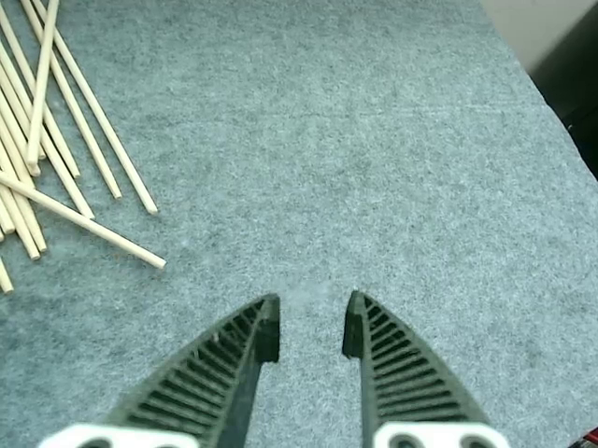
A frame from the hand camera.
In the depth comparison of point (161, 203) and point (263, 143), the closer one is point (161, 203).
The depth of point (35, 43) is 31 centimeters.
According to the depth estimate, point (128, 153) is 29 centimeters from the camera.
